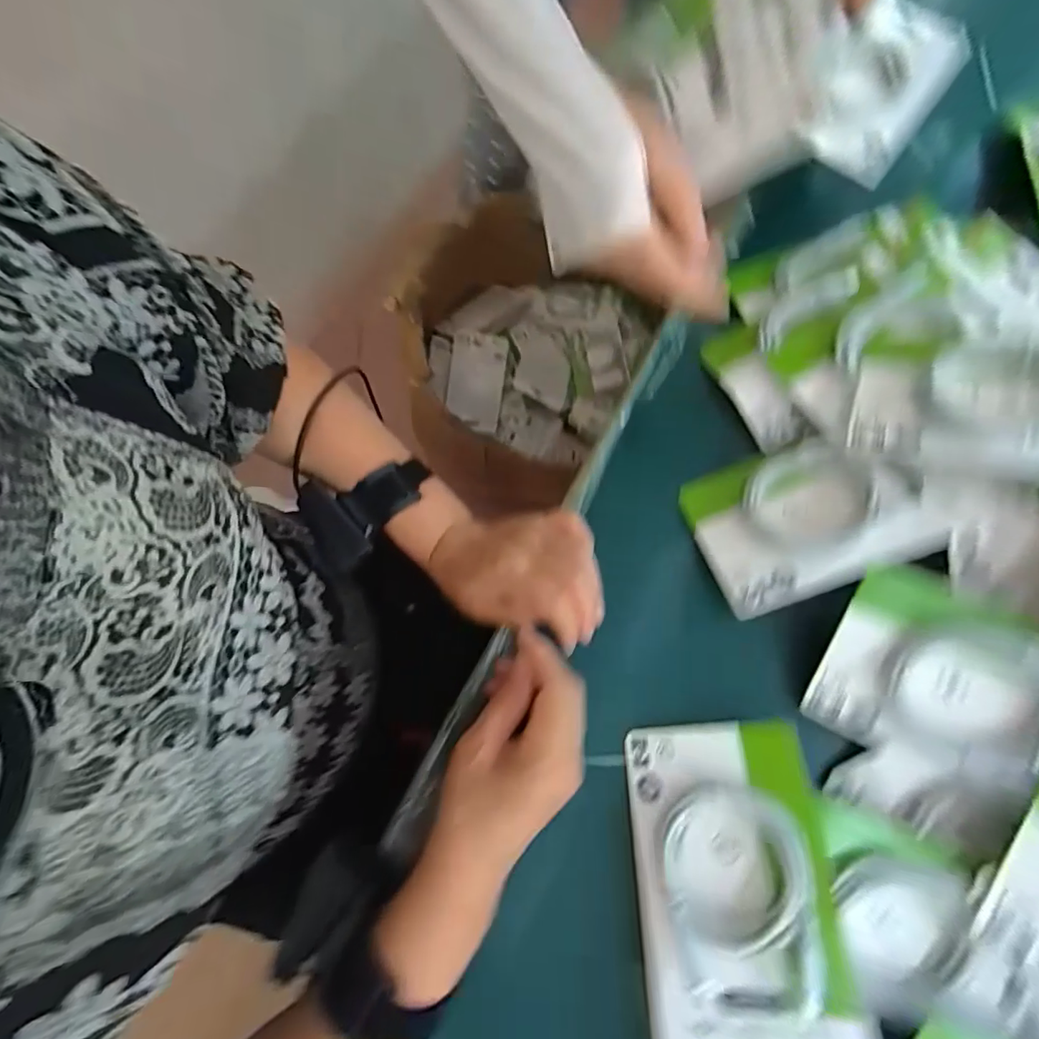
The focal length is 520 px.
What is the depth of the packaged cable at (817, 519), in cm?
34.3
